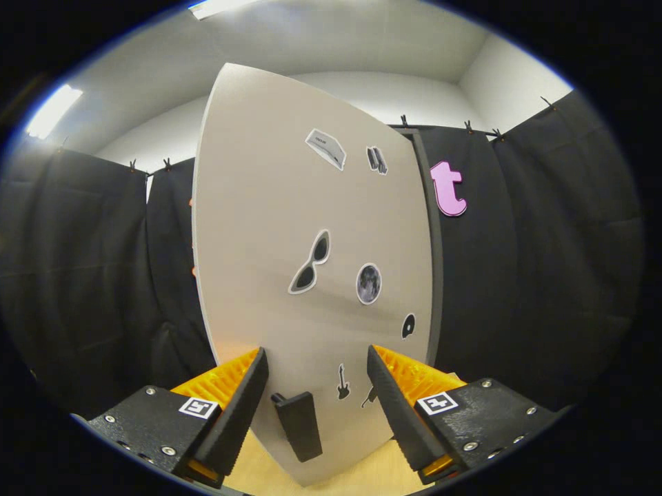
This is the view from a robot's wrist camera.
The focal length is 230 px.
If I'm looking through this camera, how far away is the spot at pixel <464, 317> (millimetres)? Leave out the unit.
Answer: 777
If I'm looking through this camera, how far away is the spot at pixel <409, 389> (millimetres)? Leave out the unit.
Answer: 88
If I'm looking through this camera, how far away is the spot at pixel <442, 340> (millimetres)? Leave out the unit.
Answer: 780
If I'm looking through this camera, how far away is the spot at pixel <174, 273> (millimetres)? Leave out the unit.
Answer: 837
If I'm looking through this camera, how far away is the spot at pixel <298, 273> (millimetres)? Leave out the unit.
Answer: 170
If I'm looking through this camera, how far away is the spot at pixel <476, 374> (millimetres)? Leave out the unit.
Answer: 718
